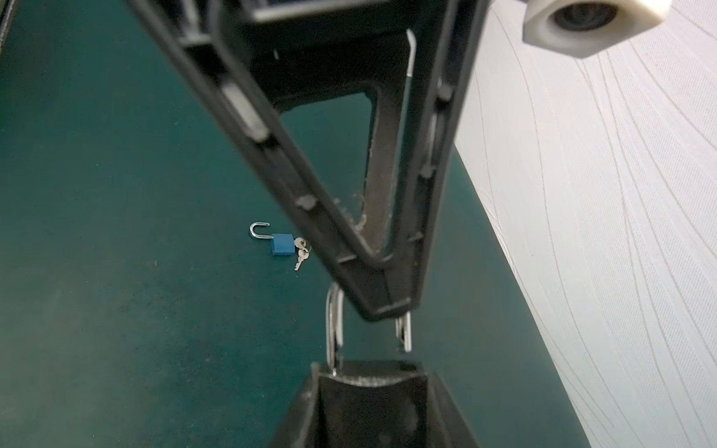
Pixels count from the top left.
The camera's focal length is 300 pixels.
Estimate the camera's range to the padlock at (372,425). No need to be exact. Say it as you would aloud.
Nine centimetres.
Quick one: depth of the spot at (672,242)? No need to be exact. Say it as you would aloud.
Forty-one centimetres.
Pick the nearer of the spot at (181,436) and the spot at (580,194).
The spot at (181,436).
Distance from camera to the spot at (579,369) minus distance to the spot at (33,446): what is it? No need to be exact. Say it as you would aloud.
Twenty-nine centimetres.
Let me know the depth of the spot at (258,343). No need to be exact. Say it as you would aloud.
Thirty-one centimetres.
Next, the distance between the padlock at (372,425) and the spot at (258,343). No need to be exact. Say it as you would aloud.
Twenty-six centimetres.
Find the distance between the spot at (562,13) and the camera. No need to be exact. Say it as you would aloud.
Ten centimetres.
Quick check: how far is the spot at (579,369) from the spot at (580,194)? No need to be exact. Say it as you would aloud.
Twenty-eight centimetres.
